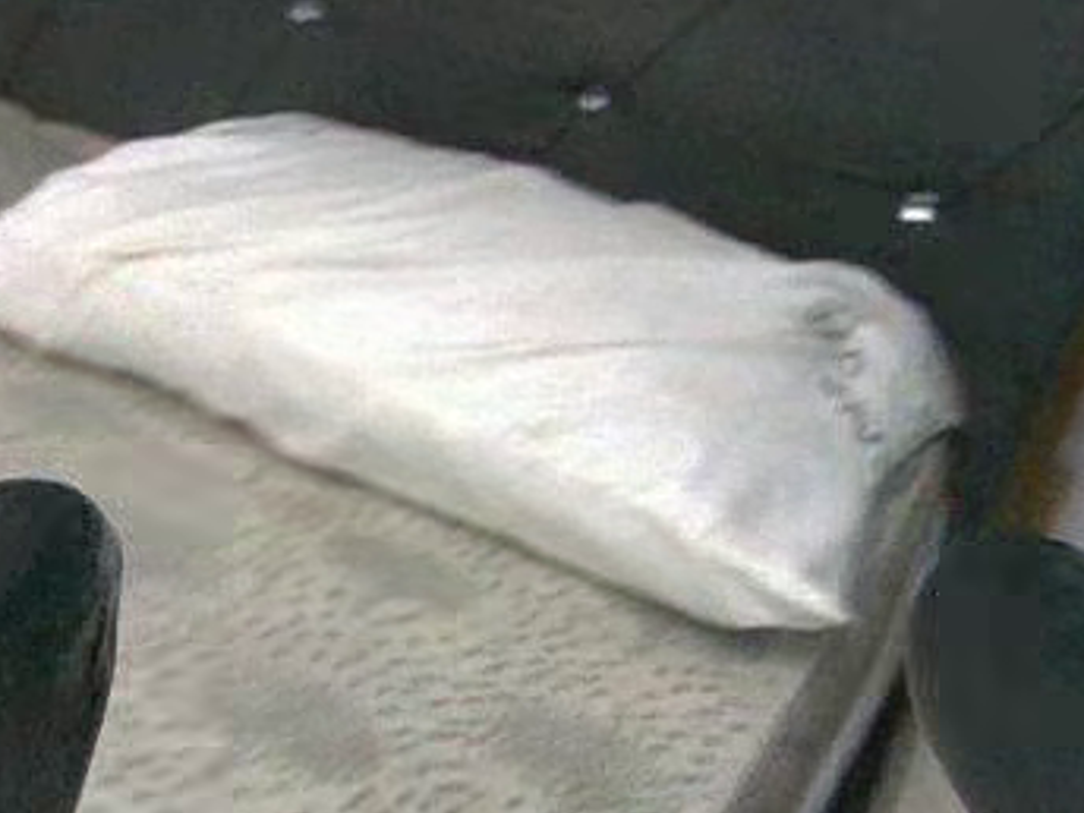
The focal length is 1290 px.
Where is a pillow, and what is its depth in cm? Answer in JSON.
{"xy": [467, 335], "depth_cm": 78.6}
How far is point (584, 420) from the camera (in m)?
0.749
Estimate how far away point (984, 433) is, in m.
1.010
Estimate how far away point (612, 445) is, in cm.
74.0
